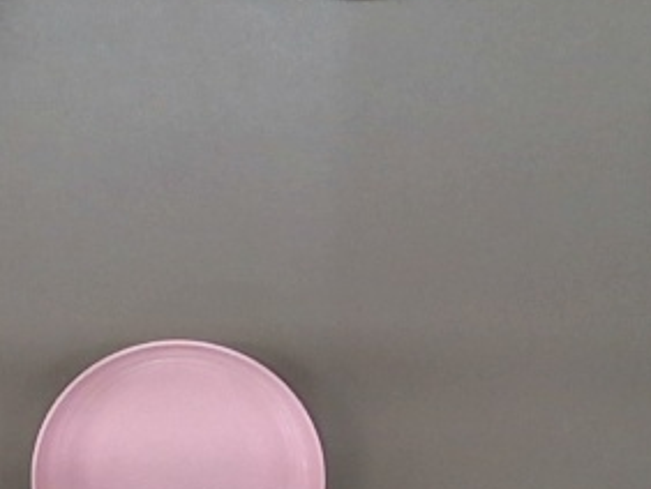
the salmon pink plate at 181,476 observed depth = 60 centimetres
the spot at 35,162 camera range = 57 centimetres
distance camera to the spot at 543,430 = 64 centimetres
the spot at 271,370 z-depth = 61 centimetres
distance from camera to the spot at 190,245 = 59 centimetres
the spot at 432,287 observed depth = 62 centimetres
